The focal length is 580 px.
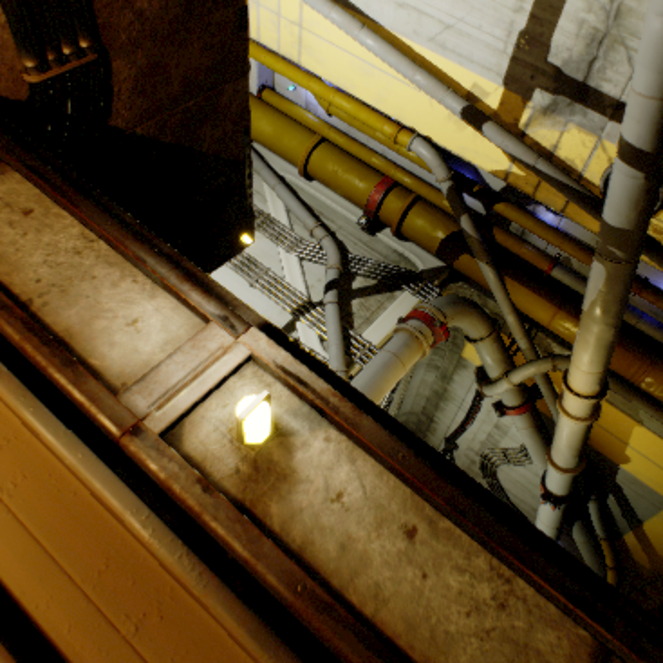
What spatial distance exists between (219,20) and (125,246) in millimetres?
2447

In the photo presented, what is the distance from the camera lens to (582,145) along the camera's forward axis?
6931mm

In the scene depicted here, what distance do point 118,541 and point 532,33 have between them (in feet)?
22.7

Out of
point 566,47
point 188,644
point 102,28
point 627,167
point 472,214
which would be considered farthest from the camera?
point 472,214

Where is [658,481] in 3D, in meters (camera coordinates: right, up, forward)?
(5.75, -2.57, 9.99)

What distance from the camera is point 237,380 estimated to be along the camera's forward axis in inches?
84.1

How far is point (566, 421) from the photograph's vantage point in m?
8.72

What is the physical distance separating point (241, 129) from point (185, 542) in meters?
3.85

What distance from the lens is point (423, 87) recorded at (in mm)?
7360

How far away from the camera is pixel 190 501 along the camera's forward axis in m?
1.84

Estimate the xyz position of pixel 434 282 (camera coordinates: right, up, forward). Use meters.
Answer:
(1.80, 0.88, 9.81)

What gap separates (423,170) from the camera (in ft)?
31.6

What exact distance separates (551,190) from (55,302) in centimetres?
704

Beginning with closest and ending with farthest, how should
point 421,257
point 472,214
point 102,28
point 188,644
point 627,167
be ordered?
point 188,644
point 102,28
point 627,167
point 472,214
point 421,257

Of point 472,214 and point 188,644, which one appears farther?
point 472,214

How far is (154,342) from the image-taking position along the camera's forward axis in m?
2.20

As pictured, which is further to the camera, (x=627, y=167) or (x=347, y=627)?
(x=627, y=167)

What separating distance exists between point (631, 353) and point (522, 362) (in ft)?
7.36

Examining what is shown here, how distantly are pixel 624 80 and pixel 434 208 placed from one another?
3981 millimetres

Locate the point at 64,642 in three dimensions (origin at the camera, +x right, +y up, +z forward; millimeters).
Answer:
(-720, -834, 1766)

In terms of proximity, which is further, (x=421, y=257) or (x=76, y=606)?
(x=421, y=257)

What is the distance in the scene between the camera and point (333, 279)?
30.6 ft

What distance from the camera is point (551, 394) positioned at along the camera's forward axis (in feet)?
32.4
